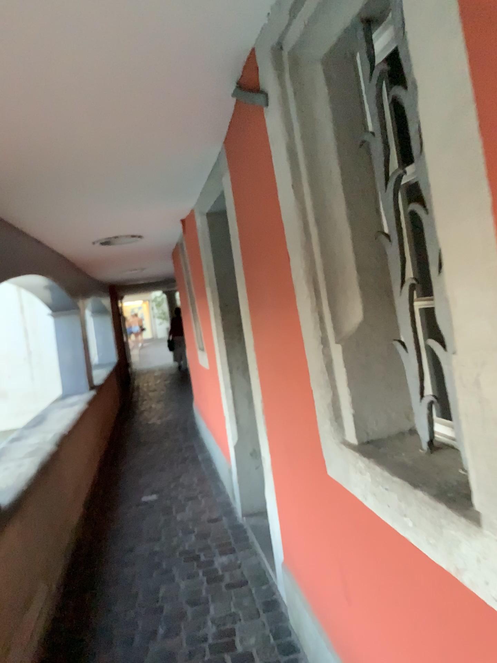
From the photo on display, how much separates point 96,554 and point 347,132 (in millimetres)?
2805

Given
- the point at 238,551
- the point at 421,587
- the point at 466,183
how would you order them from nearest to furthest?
the point at 466,183, the point at 421,587, the point at 238,551

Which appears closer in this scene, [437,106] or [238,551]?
[437,106]

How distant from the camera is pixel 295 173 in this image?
54.5 inches

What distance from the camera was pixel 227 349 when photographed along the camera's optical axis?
348 cm

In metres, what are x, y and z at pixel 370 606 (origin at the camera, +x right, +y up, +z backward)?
(0.29, -0.67, -1.33)

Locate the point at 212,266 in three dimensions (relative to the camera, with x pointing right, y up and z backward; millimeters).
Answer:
(-212, 348, -3371)

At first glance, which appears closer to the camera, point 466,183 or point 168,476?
point 466,183

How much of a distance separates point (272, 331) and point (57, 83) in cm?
97

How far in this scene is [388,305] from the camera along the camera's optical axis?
4.39 ft

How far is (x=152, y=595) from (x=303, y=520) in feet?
3.87

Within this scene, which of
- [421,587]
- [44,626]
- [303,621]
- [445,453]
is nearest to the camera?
[421,587]

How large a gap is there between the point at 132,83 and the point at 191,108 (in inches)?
12.3

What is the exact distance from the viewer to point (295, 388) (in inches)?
67.8

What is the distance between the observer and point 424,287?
115cm

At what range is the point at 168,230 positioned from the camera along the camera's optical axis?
426 cm

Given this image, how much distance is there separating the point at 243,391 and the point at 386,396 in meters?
1.78

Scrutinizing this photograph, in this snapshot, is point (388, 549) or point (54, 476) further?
point (54, 476)

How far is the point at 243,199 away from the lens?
184 cm

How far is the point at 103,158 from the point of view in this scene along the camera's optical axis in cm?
219

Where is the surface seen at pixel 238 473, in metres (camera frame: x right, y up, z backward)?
(-0.06, -0.96, -3.59)

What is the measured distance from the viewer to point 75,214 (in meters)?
3.18

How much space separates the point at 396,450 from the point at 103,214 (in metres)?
2.55
